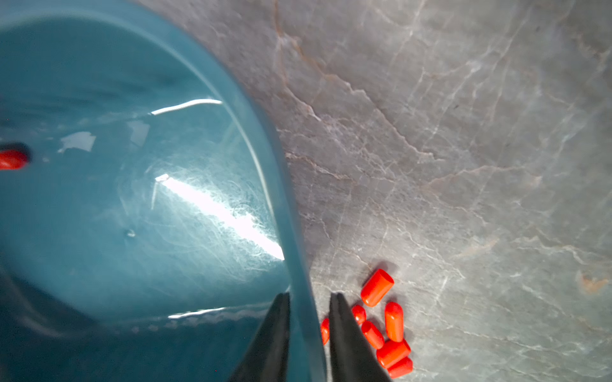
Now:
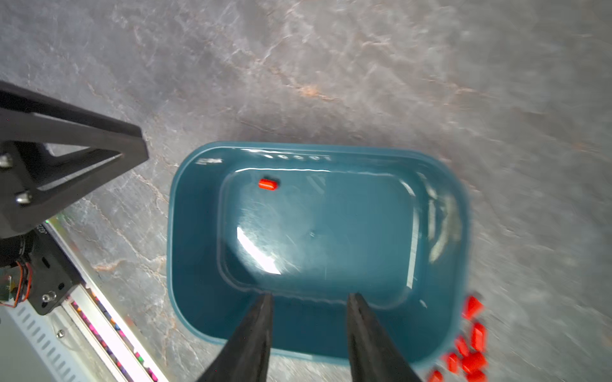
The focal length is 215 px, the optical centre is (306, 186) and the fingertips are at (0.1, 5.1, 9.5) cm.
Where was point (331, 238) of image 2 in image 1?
[157, 234]
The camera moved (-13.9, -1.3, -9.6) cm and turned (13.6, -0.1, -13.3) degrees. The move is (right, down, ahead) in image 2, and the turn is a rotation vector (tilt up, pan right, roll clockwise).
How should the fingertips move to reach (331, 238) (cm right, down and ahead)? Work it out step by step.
In image 1: (157, 234)
Lens distortion: small
Corrected for the turn = (157, 234) rotated by (-13.6, 0.1, 13.3) degrees = (134, 252)
Disparity in x = 134 - 331 = -197 px
Pixels from centre = 134 - 306 = -172 px
Depth = (focal length * move right - pixels from centre * move ahead) / disparity = (215 * (-13.9) - (-172) * (-9.6)) / (-197) = (-2988.5 - 1651.2) / (-197) = -4639.7 / (-197) = 23.6 cm
Right of the camera: about 2.7 cm
Down from the camera: about 5.3 cm
From the fingertips = (right, down, depth) - fingertips = (2.7, 5.3, 23.6) - (0.1, 5.1, 9.5) = (2.6, 0.2, 14.1) cm
Between the fingers? no
